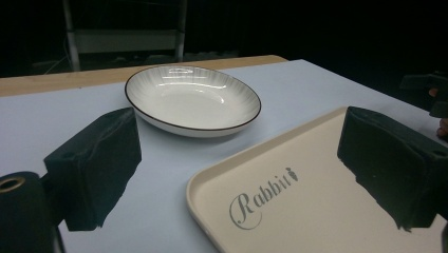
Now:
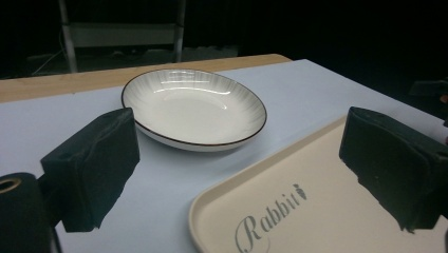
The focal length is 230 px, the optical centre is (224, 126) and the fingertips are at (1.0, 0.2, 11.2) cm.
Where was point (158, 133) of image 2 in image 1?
[159, 120]
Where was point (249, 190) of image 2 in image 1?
[244, 171]
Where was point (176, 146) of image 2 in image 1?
[176, 131]
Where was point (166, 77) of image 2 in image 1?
[166, 73]
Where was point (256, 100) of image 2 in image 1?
[251, 93]
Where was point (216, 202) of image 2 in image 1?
[212, 181]
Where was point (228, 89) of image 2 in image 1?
[226, 84]
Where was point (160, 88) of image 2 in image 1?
[160, 82]
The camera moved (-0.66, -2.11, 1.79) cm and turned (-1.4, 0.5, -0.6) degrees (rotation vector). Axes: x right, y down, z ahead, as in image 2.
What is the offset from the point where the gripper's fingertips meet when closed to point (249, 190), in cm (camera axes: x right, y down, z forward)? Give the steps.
Same point in image 1: (244, 171)
Lens distortion: small
With the camera's turn undone = (244, 171) rotated by (1.4, -0.5, 0.6) degrees = (241, 165)
Shift in y = 165 − 190 = -25 px
Pixels from centre = 165 − 126 = 39 px
Depth = (focal length × move down − pixels from centre × move ahead) ÷ shift = (230 × (-2.11) − 39 × 1.79) ÷ (-25) = (-485.3 − 69.81) ÷ (-25) = -555.11 ÷ (-25) = 22.2 cm
Right of the camera = (x − centre x) × depth ÷ focal length = (249 − 224) × 22.2 ÷ 230 = 2.4 cm
Down from the camera = (y − centre y) × depth ÷ focal length = (190 − 126) × 22.2 ÷ 230 = 6.2 cm
From the fingertips = (right, down, depth) − fingertips = (2.4, 6.2, 22.2) − (1.0, 0.2, 11.2) = (1.4, 6.0, 11.0) cm
Between the fingers? no
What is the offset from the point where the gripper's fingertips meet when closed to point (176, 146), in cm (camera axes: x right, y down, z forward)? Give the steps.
Same point in image 1: (176, 131)
Lens distortion: small
With the camera's turn undone = (176, 131) rotated by (1.4, -0.5, 0.6) degrees = (174, 125)
Shift in y = 125 − 146 = -21 px
Pixels from centre = 125 − 126 = -1 px
Depth = (focal length × move down − pixels from centre × move ahead) ÷ shift = (230 × (-2.11) − (-1) × 1.79) ÷ (-21) = (-485.3 − (-1.79)) ÷ (-21) = -483.51 ÷ (-21) = 23.0 cm
Right of the camera = (x − centre x) × depth ÷ focal length = (176 − 224) × 23.0 ÷ 230 = -4.8 cm
Down from the camera = (y − centre y) × depth ÷ focal length = (146 − 126) × 23.0 ÷ 230 = 2.0 cm
From the fingertips = (right, down, depth) − fingertips = (-4.8, 2.0, 23.0) − (1.0, 0.2, 11.2) = (-5.8, 1.8, 11.8) cm
Between the fingers? no
